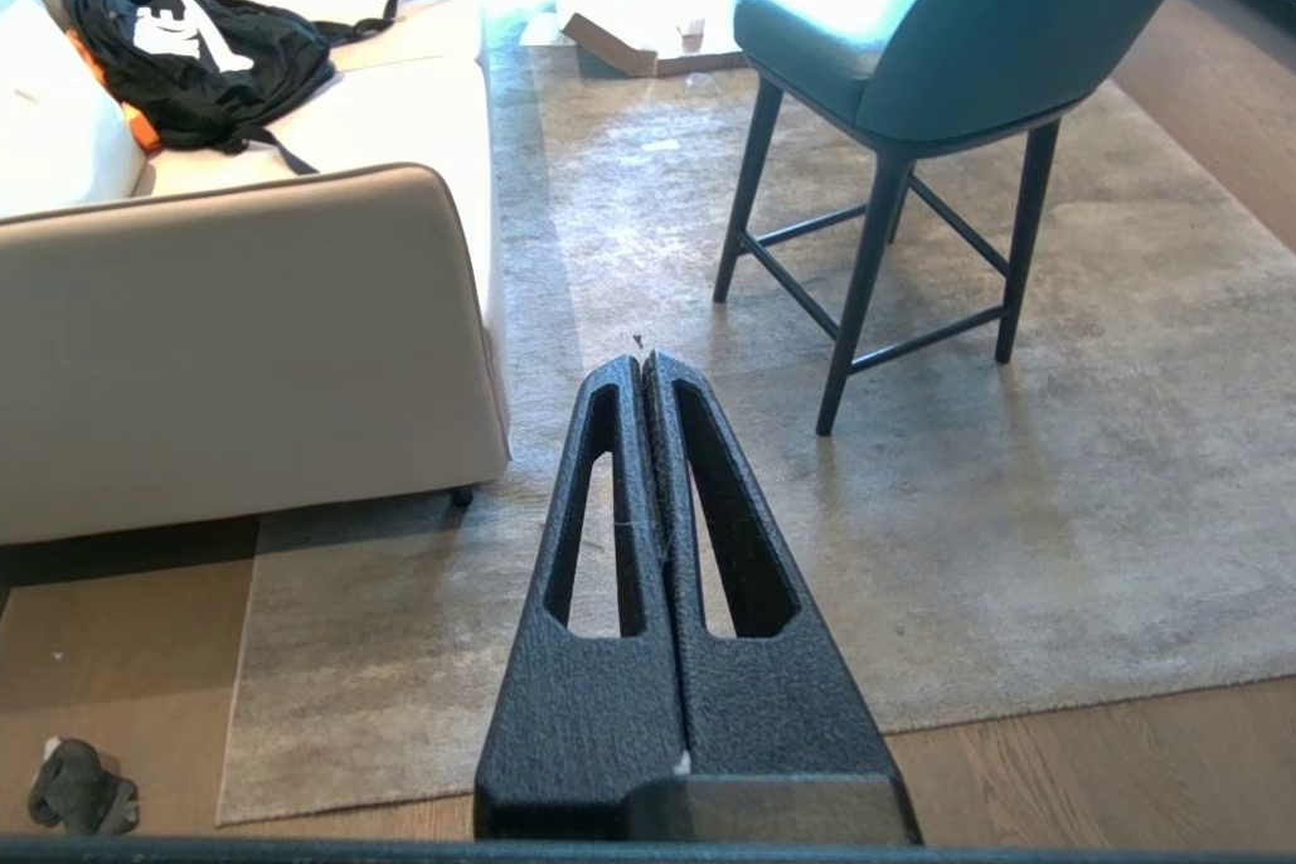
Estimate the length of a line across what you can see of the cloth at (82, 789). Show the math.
Physical size ≈ 13.5 cm
Endpoints: (36, 774), (139, 809)
Size in the image = √((139 − 36)² + (809 − 774)²) = 109 px
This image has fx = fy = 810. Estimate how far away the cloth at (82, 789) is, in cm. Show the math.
Distance = focal length × physical size / size in the image = 810 × 13.5 / 109 = 100.3 cm
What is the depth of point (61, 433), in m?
1.00
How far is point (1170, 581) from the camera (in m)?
1.18
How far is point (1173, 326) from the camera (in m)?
1.47
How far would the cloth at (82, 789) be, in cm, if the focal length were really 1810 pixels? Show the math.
Distance = focal length × physical size / size in the image = 1810 × 13.5 / 109 = 224.2 cm
